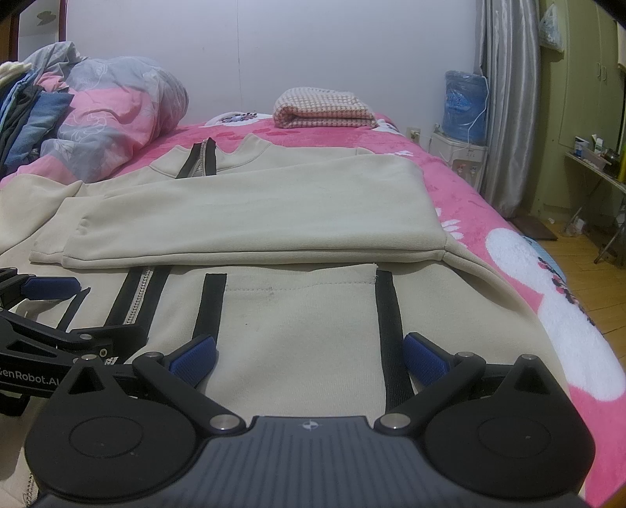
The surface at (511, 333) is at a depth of 13.1 centimeters.
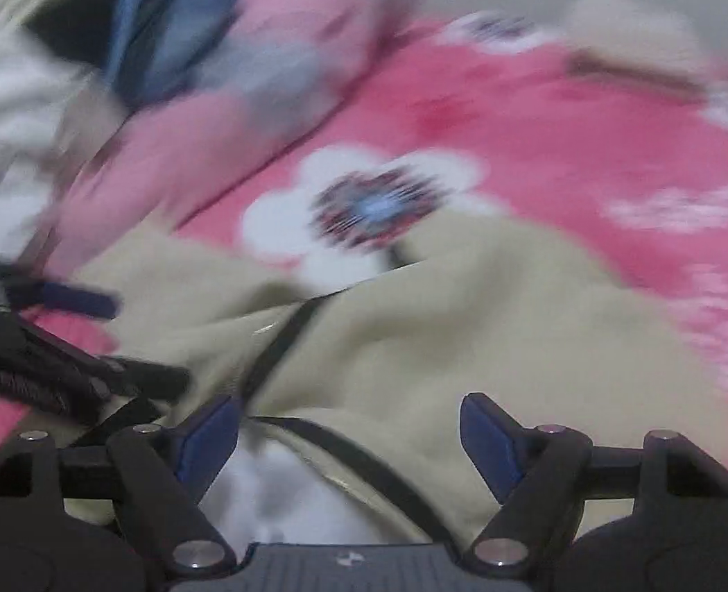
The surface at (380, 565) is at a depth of 5.8 centimeters.
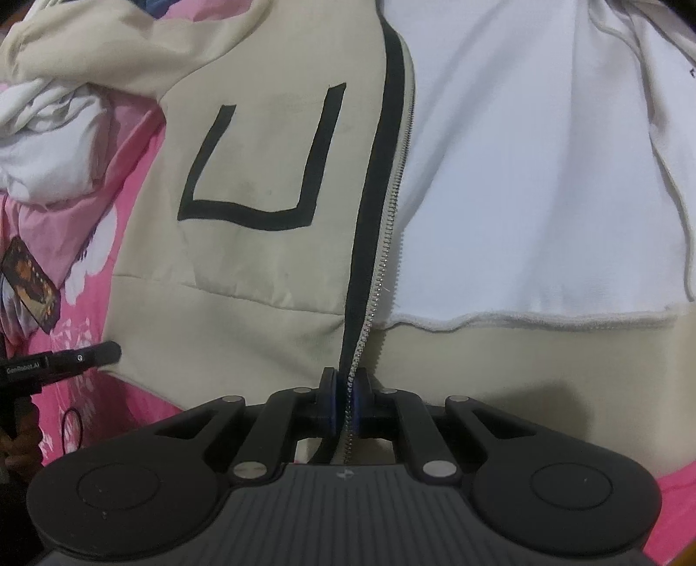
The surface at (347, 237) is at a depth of 16.4 centimeters.
